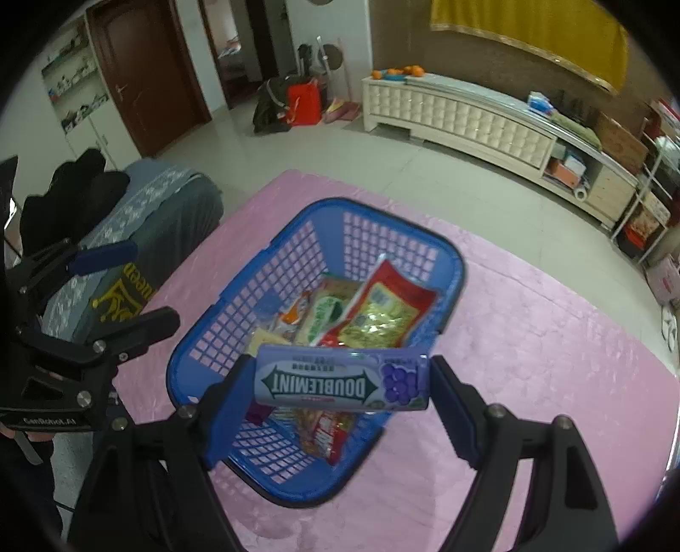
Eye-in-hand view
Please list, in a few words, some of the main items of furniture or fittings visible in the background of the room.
Door, low cabinet, shelving, metal rack
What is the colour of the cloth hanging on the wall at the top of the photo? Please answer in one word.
Yellow
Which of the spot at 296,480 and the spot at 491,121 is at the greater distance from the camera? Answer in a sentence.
The spot at 491,121 is the more distant one.
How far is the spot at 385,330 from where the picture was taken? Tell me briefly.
About 24.3 cm.
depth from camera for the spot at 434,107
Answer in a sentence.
It's 111.5 cm away.
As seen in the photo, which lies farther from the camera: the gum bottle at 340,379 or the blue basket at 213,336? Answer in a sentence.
That's the blue basket.
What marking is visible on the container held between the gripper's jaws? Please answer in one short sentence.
It bears the word "DOUBLEMINT" and a picture of purple grapes, both appearing upside down.
